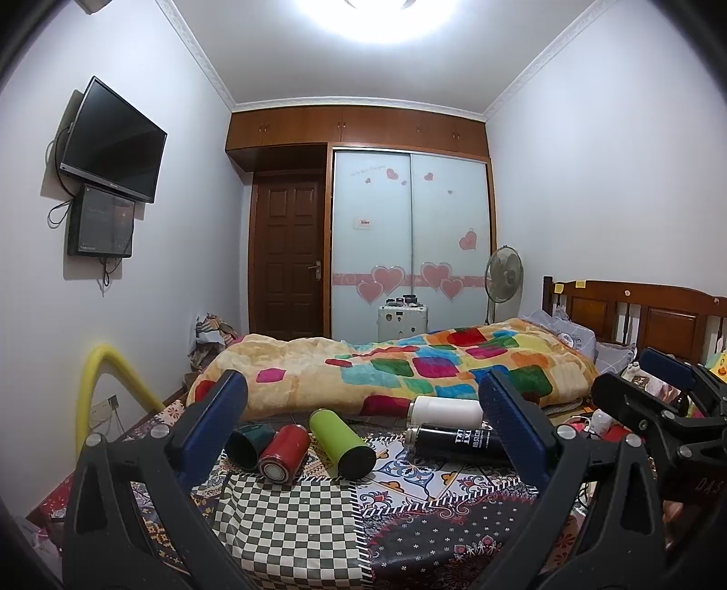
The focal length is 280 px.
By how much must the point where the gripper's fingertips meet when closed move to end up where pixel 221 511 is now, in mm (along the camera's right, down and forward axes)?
(-182, 246, 107)

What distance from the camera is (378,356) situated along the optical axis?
1026 millimetres

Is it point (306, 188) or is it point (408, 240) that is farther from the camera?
point (306, 188)

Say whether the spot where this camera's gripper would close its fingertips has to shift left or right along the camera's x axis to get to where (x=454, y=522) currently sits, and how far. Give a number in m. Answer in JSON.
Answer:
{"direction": "right", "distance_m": 0.117}

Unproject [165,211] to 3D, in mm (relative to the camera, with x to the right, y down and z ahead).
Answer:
(-1278, -519, 1412)

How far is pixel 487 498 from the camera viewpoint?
293 millimetres

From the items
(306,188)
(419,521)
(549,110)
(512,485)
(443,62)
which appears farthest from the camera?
(306,188)

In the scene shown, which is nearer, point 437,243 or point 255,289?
point 437,243

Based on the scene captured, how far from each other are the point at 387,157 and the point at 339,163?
1.457 ft

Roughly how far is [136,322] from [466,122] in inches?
125.36

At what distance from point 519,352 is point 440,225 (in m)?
1.602

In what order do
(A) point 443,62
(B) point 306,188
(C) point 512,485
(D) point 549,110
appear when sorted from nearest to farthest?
(C) point 512,485 → (D) point 549,110 → (A) point 443,62 → (B) point 306,188

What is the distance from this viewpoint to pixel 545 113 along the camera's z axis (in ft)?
4.492

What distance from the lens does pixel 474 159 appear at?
2338 mm

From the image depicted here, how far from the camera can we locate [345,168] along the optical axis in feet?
7.628

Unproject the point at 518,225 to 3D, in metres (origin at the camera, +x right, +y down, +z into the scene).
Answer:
(1.280, -0.553, 2.022)

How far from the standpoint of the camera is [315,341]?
4.147ft

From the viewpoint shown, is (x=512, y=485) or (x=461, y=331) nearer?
(x=512, y=485)

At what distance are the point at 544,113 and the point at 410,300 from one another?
1822 millimetres

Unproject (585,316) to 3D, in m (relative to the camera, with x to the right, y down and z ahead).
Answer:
(1.279, 0.138, 1.239)

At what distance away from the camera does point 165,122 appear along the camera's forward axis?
46.32 inches

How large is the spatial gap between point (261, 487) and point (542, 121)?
2.381m

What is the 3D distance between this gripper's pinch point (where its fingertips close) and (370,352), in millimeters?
1153

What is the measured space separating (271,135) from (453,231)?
6.301ft

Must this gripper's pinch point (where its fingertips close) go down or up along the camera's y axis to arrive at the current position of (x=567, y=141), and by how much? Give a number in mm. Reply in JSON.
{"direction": "up", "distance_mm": 999}

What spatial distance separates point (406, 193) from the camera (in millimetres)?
2358

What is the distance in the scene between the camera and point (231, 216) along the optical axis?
259.4 centimetres
